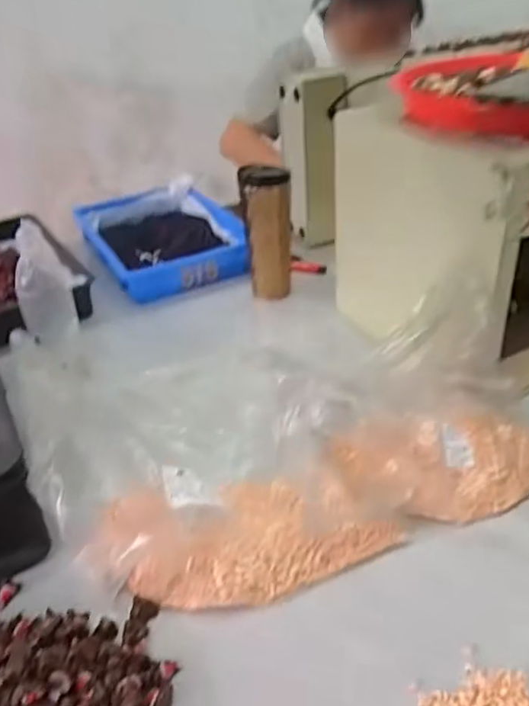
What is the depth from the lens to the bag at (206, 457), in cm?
62.5
